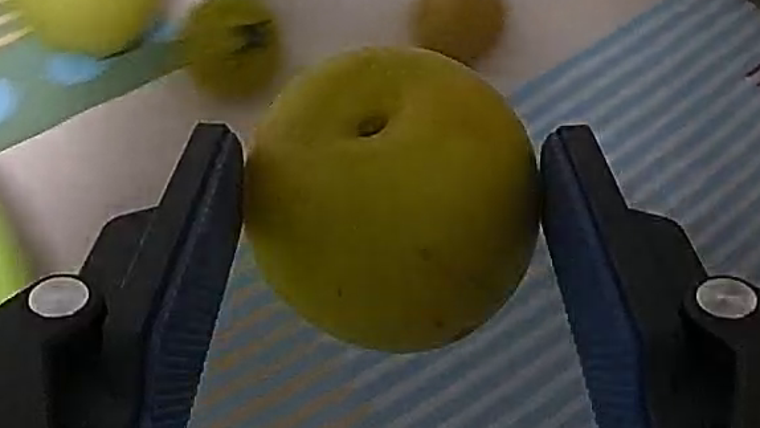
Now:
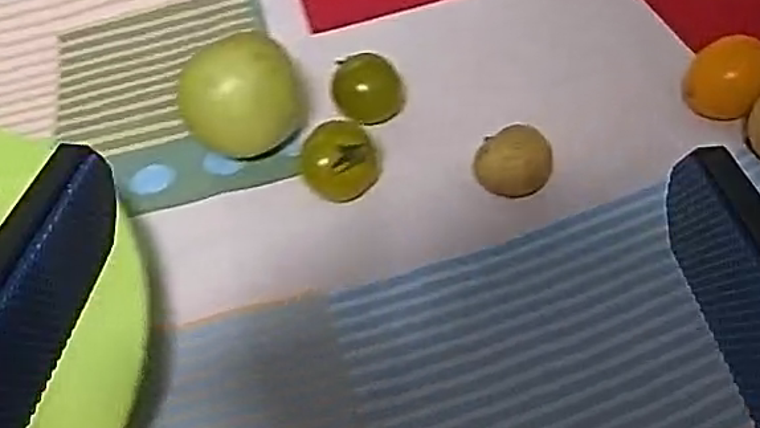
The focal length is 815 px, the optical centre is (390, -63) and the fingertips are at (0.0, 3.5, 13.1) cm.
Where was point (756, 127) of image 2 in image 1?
out of view
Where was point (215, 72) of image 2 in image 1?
out of view
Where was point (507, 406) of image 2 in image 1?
[537, 339]
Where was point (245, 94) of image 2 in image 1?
out of view
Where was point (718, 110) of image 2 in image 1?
out of view
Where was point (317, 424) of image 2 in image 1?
[303, 416]
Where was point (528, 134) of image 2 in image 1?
out of view
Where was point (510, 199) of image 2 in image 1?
[467, 63]
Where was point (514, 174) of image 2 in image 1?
[467, 31]
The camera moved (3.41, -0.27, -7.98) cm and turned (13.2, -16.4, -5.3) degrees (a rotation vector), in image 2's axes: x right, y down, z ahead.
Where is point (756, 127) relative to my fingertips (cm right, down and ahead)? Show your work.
Match in image 1: out of view, so can't triangulate
Depth ≈ 27.7 cm
Right of the camera ≈ 13.7 cm
Down from the camera ≈ 7.1 cm
Offset = (right, down, depth) − fingertips = (13.7, 7.1, 27.7) − (0.0, 3.5, 13.1) = (13.7, 3.6, 14.6) cm
Would the fingertips close on that exact spot? no
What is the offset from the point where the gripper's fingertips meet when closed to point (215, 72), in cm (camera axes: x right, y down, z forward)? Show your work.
Match in image 1: out of view, so can't triangulate
Depth ≈ 30.2 cm
Right of the camera ≈ -6.7 cm
Down from the camera ≈ 5.1 cm
Offset = (right, down, depth) − fingertips = (-6.7, 5.1, 30.2) − (0.0, 3.5, 13.1) = (-6.7, 1.6, 17.1) cm
Would the fingertips close on that exact spot? no
